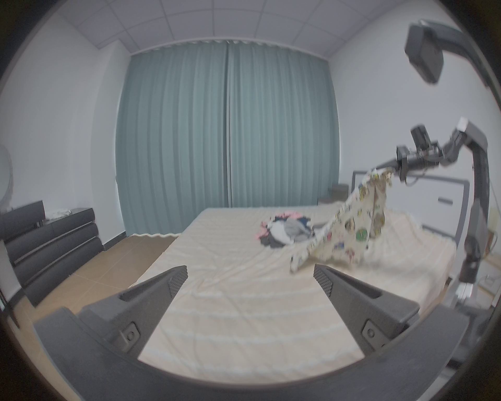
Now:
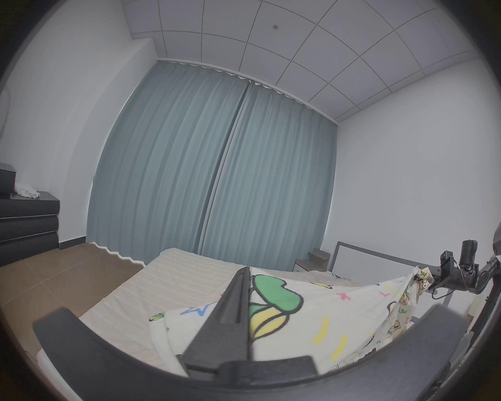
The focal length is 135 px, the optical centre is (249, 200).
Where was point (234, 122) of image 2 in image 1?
[227, 83]
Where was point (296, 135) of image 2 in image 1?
[289, 79]
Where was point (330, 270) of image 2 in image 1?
hidden
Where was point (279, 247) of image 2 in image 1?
[300, 186]
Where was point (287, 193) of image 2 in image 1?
[295, 135]
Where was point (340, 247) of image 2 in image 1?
[356, 176]
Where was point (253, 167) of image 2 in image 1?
[257, 119]
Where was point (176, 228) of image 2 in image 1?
[204, 192]
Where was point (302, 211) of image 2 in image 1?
[313, 149]
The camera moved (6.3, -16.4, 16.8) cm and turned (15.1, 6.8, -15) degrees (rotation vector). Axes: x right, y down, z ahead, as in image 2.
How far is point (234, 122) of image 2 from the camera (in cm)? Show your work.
Same point in image 1: (227, 83)
Lens distortion: too large to triangulate
Estimated depth ≈ 158.5 cm
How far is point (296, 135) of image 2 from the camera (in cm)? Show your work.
Same point in image 1: (289, 79)
Lens distortion: too large to triangulate
Estimated depth ≈ 182.2 cm
